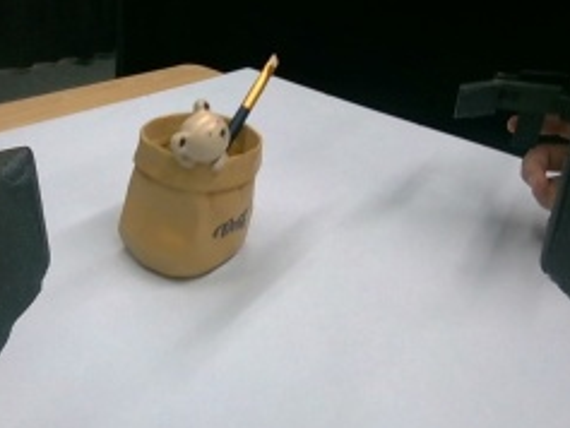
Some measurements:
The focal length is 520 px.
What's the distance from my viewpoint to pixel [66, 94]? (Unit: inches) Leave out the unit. 22.7
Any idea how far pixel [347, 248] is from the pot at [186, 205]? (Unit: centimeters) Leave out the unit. 13.8
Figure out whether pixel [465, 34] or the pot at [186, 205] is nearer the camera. pot at [186, 205]
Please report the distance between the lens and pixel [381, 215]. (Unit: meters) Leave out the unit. 0.430
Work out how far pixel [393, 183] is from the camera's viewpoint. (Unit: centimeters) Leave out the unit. 48.6
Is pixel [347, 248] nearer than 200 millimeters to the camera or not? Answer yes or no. No.
